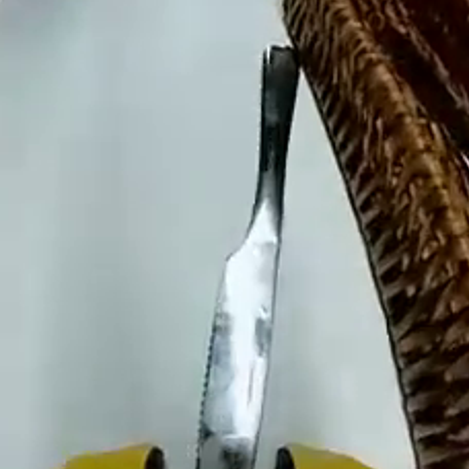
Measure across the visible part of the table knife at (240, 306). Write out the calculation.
Real size ≈ 1.9 cm
Edge pixels: (217, 304), (272, 310)
Size in the image = √((272 − 217)² + (310 − 304)²) = 55 px
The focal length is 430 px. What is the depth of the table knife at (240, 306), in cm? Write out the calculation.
Depth = focal length × real size / size in the image = 430 × 1.9 / 55 = 14.9 cm
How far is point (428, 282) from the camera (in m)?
0.113
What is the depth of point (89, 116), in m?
0.190
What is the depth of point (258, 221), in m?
0.161
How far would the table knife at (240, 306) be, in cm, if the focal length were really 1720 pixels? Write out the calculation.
Depth = focal length × real size / size in the image = 1720 × 1.9 / 55 = 59.4 cm
